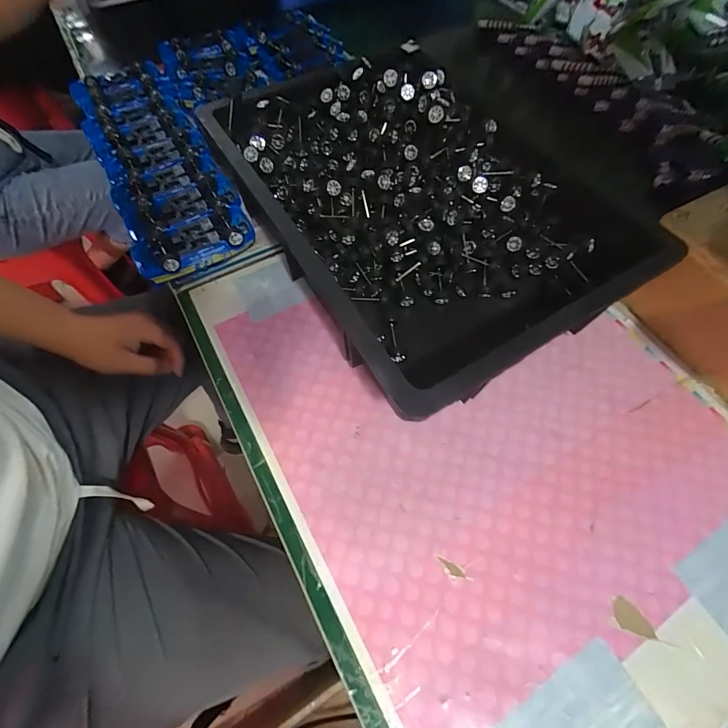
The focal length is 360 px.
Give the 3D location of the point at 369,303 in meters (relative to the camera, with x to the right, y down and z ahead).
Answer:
(0.006, -0.066, 0.393)

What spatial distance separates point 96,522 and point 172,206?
36.1 cm

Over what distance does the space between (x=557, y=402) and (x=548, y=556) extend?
0.140 metres

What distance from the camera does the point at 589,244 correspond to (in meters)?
0.368

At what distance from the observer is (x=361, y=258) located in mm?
400

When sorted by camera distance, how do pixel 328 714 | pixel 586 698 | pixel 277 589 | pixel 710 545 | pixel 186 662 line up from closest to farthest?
pixel 586 698
pixel 710 545
pixel 186 662
pixel 277 589
pixel 328 714

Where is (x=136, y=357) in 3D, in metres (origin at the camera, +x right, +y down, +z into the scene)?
(-0.269, -0.008, 0.426)

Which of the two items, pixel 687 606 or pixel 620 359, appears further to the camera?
pixel 620 359

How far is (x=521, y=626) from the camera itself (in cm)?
27.2

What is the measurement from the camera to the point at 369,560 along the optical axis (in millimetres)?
294

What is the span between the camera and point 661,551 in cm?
29.4

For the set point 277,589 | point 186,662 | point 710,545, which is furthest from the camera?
point 277,589

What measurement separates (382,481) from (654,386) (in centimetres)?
29.2

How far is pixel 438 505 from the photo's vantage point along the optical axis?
312 mm

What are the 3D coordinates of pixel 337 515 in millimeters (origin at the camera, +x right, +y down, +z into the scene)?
(-23, 129, 308)

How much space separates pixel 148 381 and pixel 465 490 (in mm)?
444

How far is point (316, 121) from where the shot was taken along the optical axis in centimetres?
44.6

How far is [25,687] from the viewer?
295mm

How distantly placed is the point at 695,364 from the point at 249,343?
459mm

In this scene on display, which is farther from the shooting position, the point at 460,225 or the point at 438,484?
the point at 460,225

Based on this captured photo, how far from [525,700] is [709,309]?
14.45 inches

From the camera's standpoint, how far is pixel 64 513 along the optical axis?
354mm

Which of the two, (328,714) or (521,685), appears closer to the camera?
(521,685)
